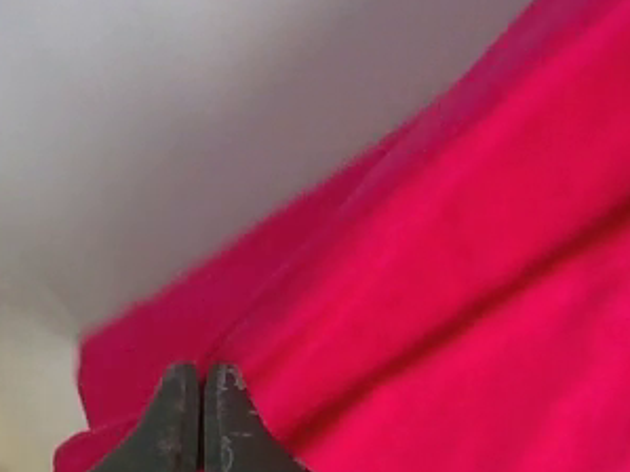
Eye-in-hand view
Q: Camera-to-red shirt at (542, 308) range?
A: 24.2 cm.
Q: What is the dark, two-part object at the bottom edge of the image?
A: It is the gripper, with its two fingers close together.
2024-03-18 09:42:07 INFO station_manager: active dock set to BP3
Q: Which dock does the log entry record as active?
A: BP3
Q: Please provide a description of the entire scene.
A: A bright pinkish-red fabric with soft folds extends diagonally across the right and lower parts of the view. Behind it is a plain, blurred surface in grey and off-white tones. The dark tips of a gripper are visible at the bottom edge.
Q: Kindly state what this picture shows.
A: The picture shows a close, somewhat blurred view of vivid red fabric against a pale grey background, with the tips of a gripper in front of it.
Q: does the camera sit more than 50 cm from point (548, 222)
(Y/N)
A: N
